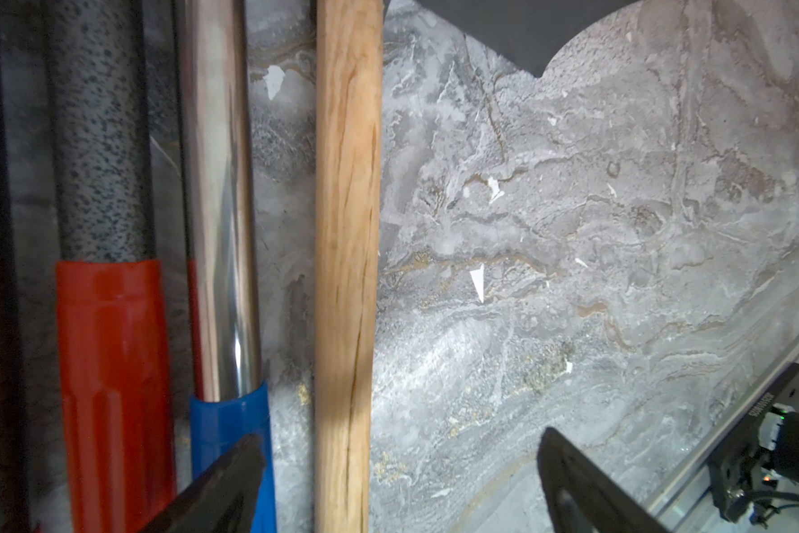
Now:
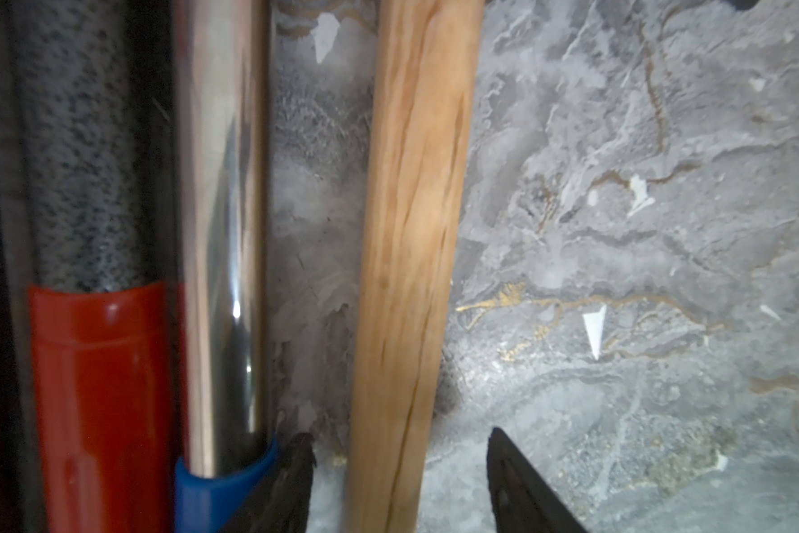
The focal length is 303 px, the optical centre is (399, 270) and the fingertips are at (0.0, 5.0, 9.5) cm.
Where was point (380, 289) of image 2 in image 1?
[332, 251]
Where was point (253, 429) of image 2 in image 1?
[248, 366]
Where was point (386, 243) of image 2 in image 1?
[333, 219]
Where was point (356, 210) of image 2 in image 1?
[306, 204]
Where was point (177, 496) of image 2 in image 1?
[192, 417]
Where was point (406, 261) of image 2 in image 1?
[348, 230]
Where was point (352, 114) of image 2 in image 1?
[298, 135]
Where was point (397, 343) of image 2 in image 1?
[346, 287]
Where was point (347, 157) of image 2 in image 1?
[296, 166]
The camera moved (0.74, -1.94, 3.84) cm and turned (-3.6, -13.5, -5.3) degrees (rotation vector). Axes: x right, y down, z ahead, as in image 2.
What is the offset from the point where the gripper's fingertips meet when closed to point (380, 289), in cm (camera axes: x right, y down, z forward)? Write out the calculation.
In image 1: (332, 251)
Lens distortion: small
Without the rotation = (332, 251) rotated by (3.6, 13.5, 5.3) degrees = (407, 230)
Disparity in y = 230 - 289 = -59 px
Pixels from centre = 230 - 270 = -40 px
Depth = (focal length · move down - pixels from centre · move ahead) / disparity = (303 · (-1.94) - (-40) · 3.84) / (-59) = (-587.82 - (-153.6)) / (-59) = -434.22 / (-59) = 7.4 cm
Right of the camera = (x - centre x) · depth / focal length = (380 - 399) · 7.4 / 303 = -0.5 cm
Down from the camera = (y - centre y) · depth / focal length = (289 - 270) · 7.4 / 303 = 0.5 cm
Offset = (right, down, depth) - fingertips = (-0.5, 0.5, 7.4) - (0.0, 5.0, 9.5) = (-0.5, -4.5, -2.1) cm
Between the fingers? no
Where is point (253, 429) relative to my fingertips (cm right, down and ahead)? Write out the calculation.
In image 1: (248, 366)
Lens distortion: small
Without the rotation = (248, 366) rotated by (3.6, 13.5, 5.3) degrees = (324, 329)
Disparity in y = 329 - 429 = -100 px
Pixels from centre = 329 - 270 = 59 px
Depth = (focal length · move down - pixels from centre · move ahead) / disparity = (303 · (-1.94) - 59 · 3.84) / (-100) = (-587.82 - 226.56) / (-100) = -814.38 / (-100) = 8.1 cm
Right of the camera ≈ -3.9 cm
Down from the camera ≈ 4.0 cm
Offset = (right, down, depth) - fingertips = (-3.9, 4.0, 8.1) - (0.0, 5.0, 9.5) = (-3.9, -1.0, -1.4) cm
Between the fingers? maybe
